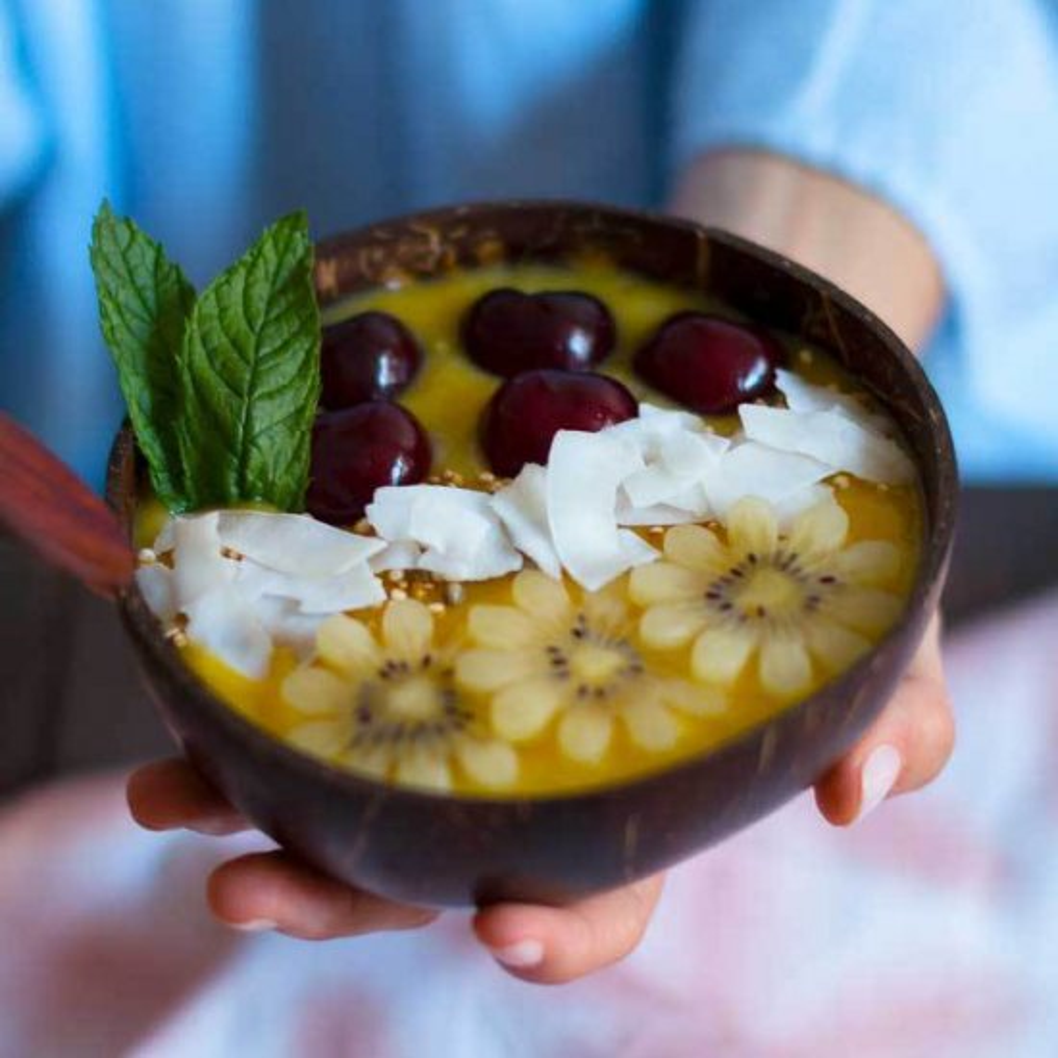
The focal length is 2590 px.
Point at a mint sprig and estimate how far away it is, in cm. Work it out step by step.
Position in the image: (145, 341)
Edges: (106, 202), (176, 506)
Apparent size = sqrt((176 - 106)^2 + (506 - 202)^2) = 312 px
Physical size: about 5.3 cm
Distance = focal length * physical size / apparent size = 2590 * 5.3 / 312 = 44.0 cm
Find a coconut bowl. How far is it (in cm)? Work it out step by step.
Position in the image: (610, 814)
Edges: (356, 883), (812, 277)
Apparent size = sqrt((812 - 356)^2 + (883 - 277)^2) = 758 px
Physical size: about 11.6 cm
Distance = focal length * physical size / apparent size = 2590 * 11.6 / 758 = 39.6 cm
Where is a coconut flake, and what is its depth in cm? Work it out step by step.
Position in the image: (828, 441)
Edges: (739, 412), (912, 468)
Apparent size = sqrt((912 - 739)^2 + (468 - 412)^2) = 182 px
Physical size: about 3.0 cm
Distance = focal length * physical size / apparent size = 2590 * 3.0 / 182 = 42.7 cm
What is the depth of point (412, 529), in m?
0.41
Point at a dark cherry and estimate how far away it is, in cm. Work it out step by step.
Position in the image: (549, 414)
Edges: (481, 439), (622, 385)
Apparent size = sqrt((622 - 481)^2 + (439 - 385)^2) = 151 px
Physical size: about 2.5 cm
Distance = focal length * physical size / apparent size = 2590 * 2.5 / 151 = 42.9 cm
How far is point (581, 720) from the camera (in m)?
0.39
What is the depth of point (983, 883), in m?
0.53
